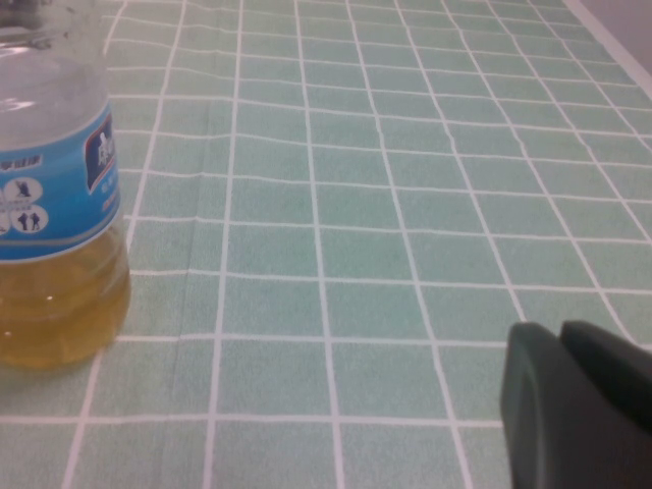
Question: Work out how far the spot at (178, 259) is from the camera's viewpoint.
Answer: 13.4 in

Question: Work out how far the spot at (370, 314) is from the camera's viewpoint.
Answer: 12.9 in

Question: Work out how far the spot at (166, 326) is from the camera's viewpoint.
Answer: 12.0 in

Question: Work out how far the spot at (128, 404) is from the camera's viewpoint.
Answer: 10.6 in

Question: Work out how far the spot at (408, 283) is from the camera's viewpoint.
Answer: 13.8 in

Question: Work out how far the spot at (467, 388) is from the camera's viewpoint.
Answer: 11.8 in

